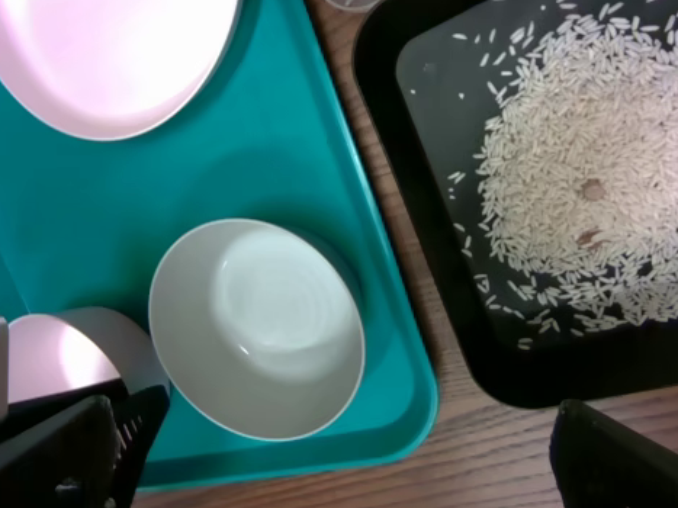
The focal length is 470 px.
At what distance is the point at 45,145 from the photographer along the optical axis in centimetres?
30.8

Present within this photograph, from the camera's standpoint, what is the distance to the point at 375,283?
0.850 ft

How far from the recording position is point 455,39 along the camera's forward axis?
0.22 m

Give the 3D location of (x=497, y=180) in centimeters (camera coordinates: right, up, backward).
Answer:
(7.6, 3.5, -22.8)

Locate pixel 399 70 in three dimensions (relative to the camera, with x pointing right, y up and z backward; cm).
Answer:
(3.0, 8.9, -22.8)

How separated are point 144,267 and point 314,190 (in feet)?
0.43

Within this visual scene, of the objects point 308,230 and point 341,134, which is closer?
point 341,134

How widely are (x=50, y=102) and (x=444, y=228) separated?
0.801ft

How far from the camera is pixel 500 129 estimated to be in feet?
0.73

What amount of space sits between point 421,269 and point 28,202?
27.7 cm

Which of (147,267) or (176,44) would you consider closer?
(176,44)

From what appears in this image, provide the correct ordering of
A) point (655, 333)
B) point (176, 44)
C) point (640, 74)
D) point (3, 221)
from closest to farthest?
point (640, 74), point (655, 333), point (176, 44), point (3, 221)

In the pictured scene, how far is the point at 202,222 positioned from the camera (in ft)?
0.93

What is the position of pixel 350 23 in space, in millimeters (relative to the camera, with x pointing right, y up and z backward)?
(6, 114, -231)

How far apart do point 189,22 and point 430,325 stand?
210mm

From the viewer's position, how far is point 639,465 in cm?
7.0

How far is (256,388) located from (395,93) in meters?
0.18

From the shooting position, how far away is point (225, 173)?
27.2 cm

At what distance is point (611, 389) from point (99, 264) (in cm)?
30.8

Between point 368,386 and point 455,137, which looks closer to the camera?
point 455,137

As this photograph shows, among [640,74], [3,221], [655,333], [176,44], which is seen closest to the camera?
[640,74]

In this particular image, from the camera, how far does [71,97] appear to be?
0.28 m

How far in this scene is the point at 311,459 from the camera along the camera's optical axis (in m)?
0.29
